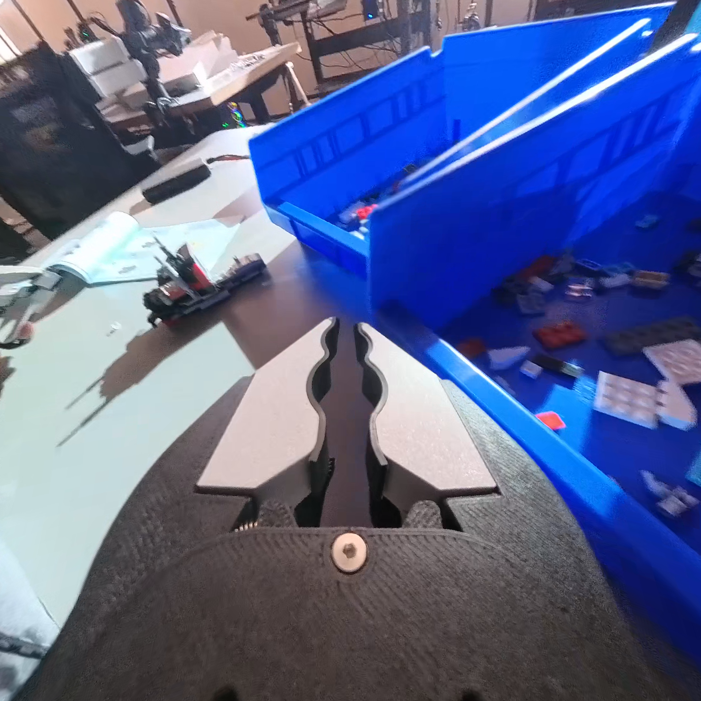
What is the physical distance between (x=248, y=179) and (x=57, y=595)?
548 mm

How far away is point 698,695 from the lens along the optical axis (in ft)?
0.335

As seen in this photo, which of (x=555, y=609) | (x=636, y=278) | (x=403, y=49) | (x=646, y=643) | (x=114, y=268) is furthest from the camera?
(x=403, y=49)

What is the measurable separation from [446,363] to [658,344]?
5.27 inches

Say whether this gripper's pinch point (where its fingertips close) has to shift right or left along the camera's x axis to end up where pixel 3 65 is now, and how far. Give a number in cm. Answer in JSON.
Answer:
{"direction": "left", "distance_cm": 113.2}

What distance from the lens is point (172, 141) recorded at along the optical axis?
4.017ft

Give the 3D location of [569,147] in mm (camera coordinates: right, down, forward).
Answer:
(132, -122, 177)

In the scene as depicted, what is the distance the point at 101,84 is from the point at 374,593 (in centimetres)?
157.2

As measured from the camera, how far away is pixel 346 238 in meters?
0.231

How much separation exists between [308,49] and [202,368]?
155.00 inches

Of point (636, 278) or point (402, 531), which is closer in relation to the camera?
point (402, 531)

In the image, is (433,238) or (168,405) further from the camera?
(168,405)

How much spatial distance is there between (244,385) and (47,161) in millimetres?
1646

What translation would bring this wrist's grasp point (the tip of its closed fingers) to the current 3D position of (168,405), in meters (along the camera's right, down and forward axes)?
(-0.148, 0.060, 0.088)

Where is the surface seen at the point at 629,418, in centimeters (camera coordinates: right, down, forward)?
(14.4, 3.5, 15.1)

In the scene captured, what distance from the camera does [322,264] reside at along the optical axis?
0.308 meters

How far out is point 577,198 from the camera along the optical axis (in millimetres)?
209

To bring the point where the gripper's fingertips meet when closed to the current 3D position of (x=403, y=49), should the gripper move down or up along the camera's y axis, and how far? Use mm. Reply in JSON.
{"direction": "up", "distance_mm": 2239}

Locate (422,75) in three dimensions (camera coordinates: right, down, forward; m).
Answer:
(0.085, -0.323, 0.345)

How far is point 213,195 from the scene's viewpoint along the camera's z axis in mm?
496

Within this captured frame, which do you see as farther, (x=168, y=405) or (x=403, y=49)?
(x=403, y=49)

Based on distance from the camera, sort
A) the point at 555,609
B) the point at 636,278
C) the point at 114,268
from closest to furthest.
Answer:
the point at 555,609
the point at 636,278
the point at 114,268

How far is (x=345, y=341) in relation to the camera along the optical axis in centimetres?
23.7

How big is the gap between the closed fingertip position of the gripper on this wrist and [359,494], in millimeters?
98

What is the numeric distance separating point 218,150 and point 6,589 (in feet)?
2.474

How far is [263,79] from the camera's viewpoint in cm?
131.3

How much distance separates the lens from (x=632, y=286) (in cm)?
20.1
